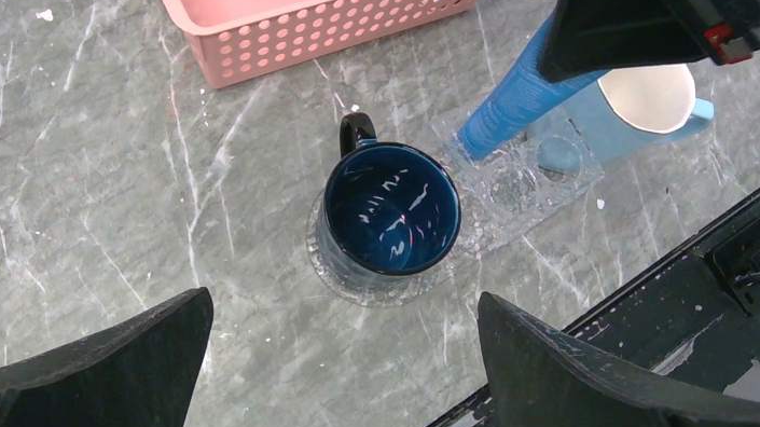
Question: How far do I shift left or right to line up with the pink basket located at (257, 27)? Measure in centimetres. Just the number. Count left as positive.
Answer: +7.0

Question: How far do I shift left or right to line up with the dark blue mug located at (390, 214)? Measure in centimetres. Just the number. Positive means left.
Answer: -2.7

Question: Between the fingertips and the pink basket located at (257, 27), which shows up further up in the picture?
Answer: the pink basket located at (257, 27)

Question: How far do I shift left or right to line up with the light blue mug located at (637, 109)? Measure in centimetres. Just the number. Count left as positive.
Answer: -20.4

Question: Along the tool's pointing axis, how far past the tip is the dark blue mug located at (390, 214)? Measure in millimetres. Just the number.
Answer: 169

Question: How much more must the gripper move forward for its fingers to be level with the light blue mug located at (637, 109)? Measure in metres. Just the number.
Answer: 0.209

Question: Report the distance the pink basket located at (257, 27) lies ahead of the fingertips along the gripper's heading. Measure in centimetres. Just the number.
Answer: 24.1

